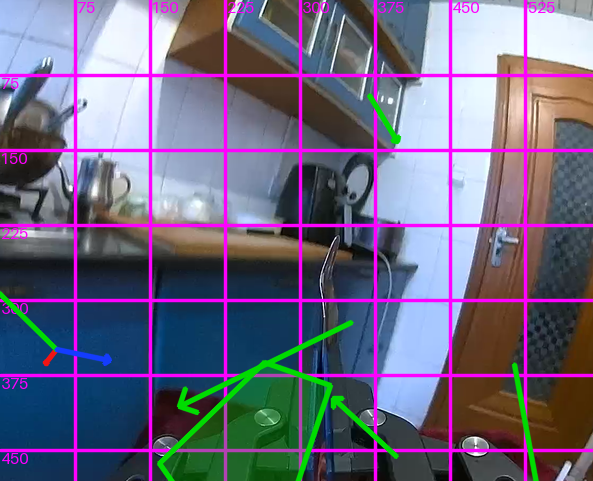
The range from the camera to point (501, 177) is 122.4cm.
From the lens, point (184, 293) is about 52.2cm away.
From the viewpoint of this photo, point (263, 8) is 73.1cm away.
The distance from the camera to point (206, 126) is 105.1cm.
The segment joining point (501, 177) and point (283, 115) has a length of 98.6cm.
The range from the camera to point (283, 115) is 132.7cm.
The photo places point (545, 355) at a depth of 104.3cm.
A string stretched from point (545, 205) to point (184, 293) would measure 139.4cm.
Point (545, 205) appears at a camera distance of 109.5cm.
